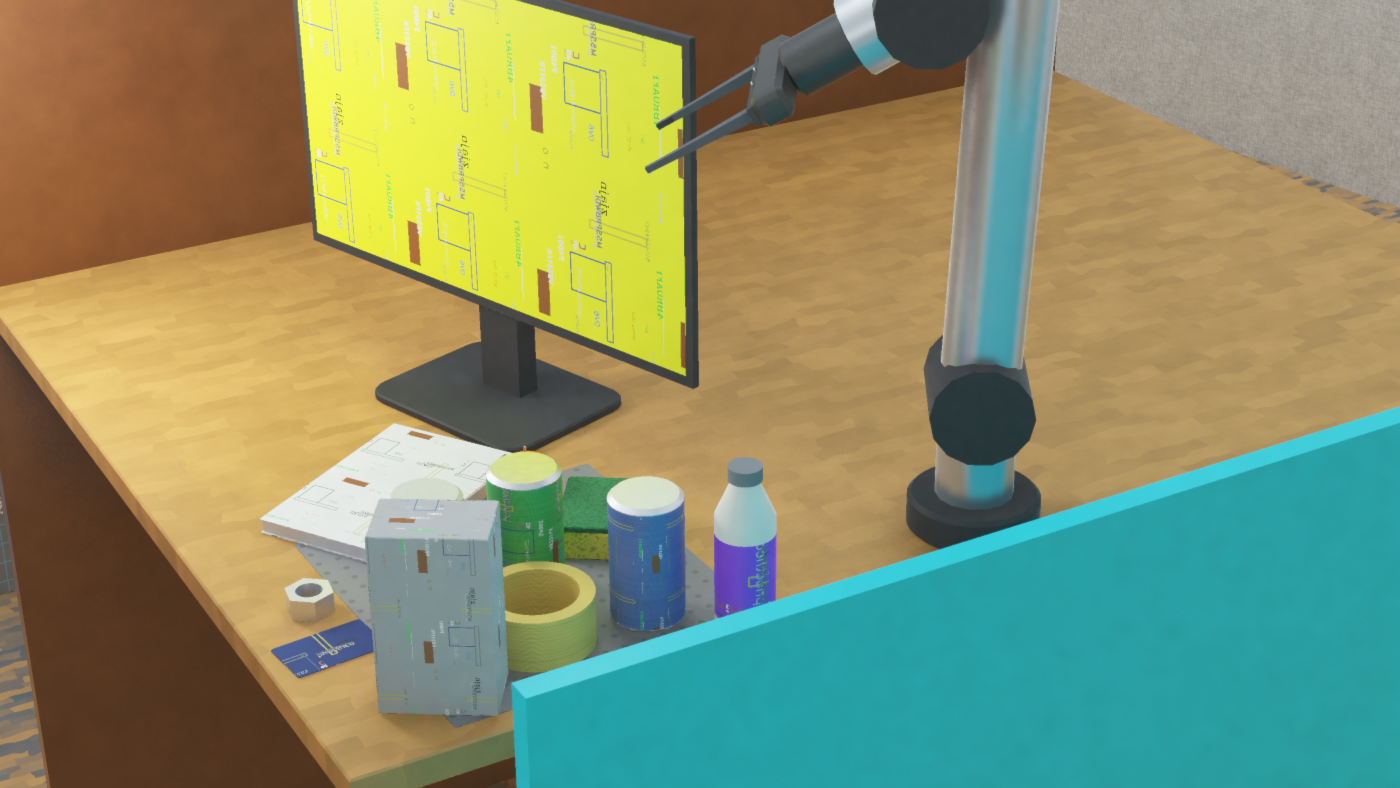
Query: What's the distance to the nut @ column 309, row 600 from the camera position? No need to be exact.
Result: about 2.1 m
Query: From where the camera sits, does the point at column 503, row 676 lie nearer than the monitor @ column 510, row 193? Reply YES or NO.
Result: YES
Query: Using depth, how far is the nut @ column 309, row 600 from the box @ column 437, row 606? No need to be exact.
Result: about 0.2 m
